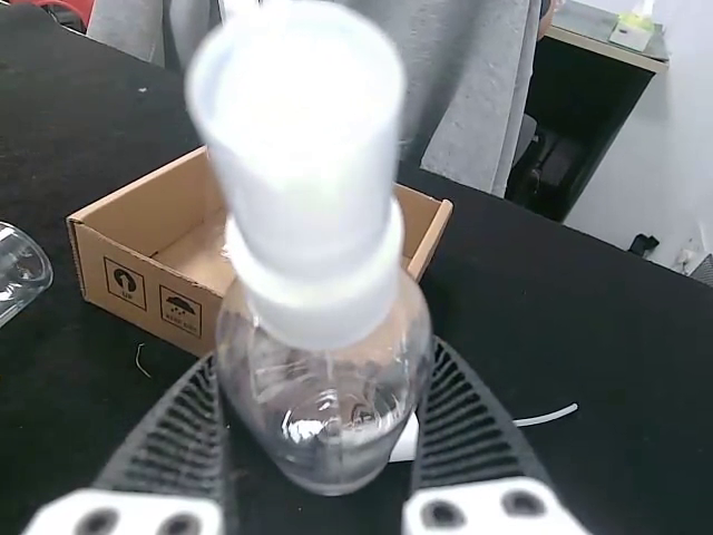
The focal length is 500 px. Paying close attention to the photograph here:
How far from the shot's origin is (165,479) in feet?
0.282

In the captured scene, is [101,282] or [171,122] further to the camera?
[171,122]

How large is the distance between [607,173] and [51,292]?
5.194 feet

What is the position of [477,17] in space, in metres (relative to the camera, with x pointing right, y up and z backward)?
(0.132, 0.254, -0.528)

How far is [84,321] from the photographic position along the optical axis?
255mm

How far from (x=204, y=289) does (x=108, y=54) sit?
14.97 inches

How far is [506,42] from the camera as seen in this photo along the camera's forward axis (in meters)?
0.541

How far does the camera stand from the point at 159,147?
383mm

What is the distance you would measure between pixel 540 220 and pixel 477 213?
0.180ft

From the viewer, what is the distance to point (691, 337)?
339 mm

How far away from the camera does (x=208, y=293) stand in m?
0.220

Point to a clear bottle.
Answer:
(324, 380)

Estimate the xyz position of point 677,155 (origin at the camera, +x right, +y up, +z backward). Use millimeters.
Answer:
(852, 276, -1321)

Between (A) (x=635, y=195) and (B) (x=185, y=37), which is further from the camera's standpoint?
(A) (x=635, y=195)

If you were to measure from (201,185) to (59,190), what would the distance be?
93 mm

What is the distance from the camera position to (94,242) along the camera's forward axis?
0.231 meters

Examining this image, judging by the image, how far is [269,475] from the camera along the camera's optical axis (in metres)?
0.215

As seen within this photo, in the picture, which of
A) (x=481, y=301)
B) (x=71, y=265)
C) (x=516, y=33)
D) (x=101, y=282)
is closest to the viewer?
(x=101, y=282)
